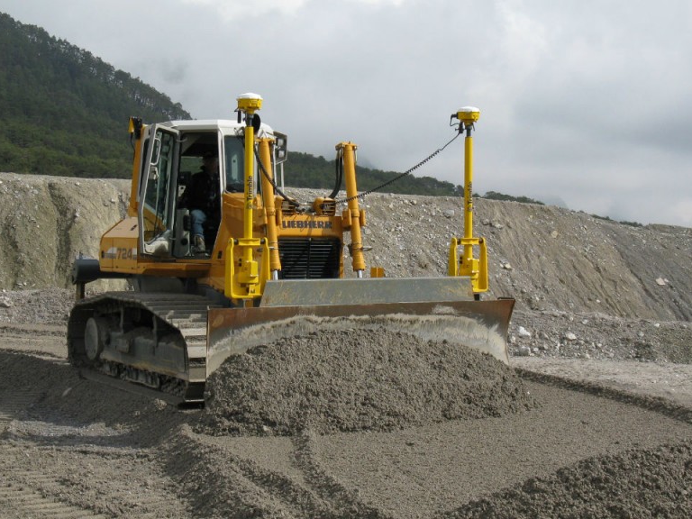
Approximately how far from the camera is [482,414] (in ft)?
23.1

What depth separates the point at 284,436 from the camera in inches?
250

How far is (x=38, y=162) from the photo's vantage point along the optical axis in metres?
37.1

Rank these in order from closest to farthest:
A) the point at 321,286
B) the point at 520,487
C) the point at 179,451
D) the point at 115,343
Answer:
the point at 520,487, the point at 179,451, the point at 321,286, the point at 115,343

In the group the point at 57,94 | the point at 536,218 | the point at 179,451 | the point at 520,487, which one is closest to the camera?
the point at 520,487

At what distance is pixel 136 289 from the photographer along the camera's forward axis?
9783 mm

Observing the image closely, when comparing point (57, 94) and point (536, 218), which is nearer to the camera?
point (536, 218)

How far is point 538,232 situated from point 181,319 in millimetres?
20537

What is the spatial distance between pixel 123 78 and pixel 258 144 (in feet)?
221

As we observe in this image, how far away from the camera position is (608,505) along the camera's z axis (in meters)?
4.28

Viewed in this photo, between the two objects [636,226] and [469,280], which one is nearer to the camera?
[469,280]

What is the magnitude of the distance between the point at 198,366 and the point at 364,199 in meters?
18.3

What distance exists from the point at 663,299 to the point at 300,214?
20200 millimetres

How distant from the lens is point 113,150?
47236 millimetres

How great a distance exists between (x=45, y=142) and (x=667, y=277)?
32873 mm

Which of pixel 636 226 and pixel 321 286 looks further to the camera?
pixel 636 226

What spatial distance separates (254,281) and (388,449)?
2.05 meters

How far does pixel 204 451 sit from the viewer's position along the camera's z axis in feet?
18.8

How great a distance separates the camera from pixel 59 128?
54.4 meters

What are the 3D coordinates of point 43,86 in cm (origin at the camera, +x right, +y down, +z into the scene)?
(-2307, -1324, 6406)

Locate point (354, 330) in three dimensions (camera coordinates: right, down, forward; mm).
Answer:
(76, 622, 7347)

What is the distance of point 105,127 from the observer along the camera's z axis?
5822 centimetres

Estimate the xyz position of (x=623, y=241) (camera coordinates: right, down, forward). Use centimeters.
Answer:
(945, -63, 2835)
